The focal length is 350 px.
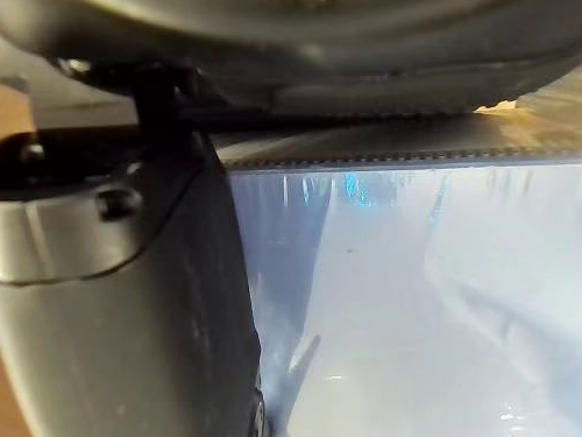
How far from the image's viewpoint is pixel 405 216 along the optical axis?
0.077 metres

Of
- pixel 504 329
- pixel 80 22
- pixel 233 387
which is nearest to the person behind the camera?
pixel 80 22

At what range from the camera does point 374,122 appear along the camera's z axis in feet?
0.277

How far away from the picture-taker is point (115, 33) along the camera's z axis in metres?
0.043

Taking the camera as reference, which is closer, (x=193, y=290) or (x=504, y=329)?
(x=193, y=290)

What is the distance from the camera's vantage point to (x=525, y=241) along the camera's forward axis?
80 mm

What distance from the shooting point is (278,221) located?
0.078m

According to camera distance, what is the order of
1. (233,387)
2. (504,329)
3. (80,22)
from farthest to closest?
(504,329)
(233,387)
(80,22)

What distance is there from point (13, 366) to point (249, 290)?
0.046 meters

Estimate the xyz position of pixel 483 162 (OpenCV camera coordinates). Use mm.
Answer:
(39, -11, 73)

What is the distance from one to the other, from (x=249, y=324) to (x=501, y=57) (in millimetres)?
70

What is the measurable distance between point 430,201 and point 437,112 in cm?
2.0

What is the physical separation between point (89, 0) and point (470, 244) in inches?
3.19

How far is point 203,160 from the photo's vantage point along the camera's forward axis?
61 millimetres

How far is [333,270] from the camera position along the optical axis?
0.083 meters

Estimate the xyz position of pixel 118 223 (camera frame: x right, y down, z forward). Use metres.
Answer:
(-0.021, 0.001, 0.043)

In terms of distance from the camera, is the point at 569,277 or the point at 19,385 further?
the point at 569,277

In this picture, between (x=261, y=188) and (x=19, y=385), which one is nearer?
(x=19, y=385)

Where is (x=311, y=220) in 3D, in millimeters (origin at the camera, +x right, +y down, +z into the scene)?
(4, 1, 77)

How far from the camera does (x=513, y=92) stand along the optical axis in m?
0.070

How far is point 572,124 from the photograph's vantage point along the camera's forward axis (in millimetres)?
141

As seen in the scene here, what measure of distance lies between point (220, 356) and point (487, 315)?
0.220 ft

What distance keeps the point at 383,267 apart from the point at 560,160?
0.041 meters
